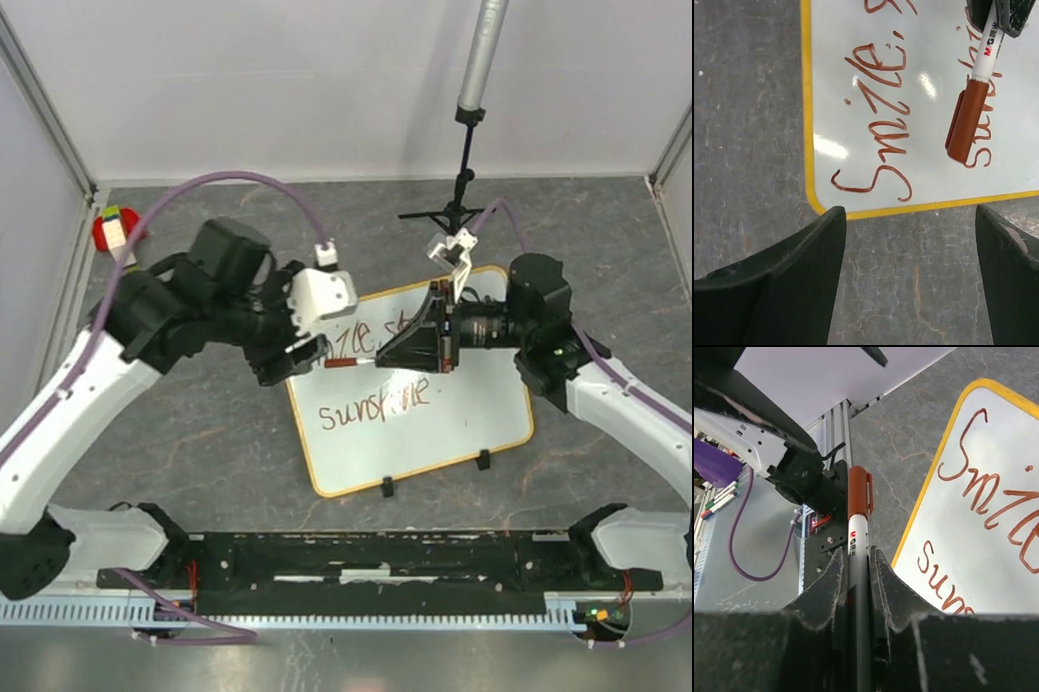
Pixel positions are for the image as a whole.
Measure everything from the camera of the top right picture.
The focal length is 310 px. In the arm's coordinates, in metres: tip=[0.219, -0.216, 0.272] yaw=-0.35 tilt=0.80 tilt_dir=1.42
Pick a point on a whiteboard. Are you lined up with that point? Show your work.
Whiteboard: at (1028, 144)
Going straight down, the gripper lands at: (941, 178)
Gap right in the picture ≈ 0.085 m
Gap up in the picture ≈ 0.030 m
Picture right, in the arm's axes = (cos(yaw), sin(yaw)) = (cos(-0.35), sin(-0.35)) = (0.939, -0.343)
Picture up, in the arm's axes = (-sin(yaw), cos(yaw)) = (0.343, 0.939)
Move = gap right · picture right + gap up · picture up = 0.085 · (0.939, -0.343) + 0.030 · (0.343, 0.939) = (0.090, -0.001) m
Target = tip + move = (0.219, -0.216) + (0.090, -0.001) = (0.309, -0.217) m
Distance to move = √(0.090² + (-0.001)²) = 0.090 m
Lined up (within 0.02 m)? 0.090 ≥ 0.02, so no
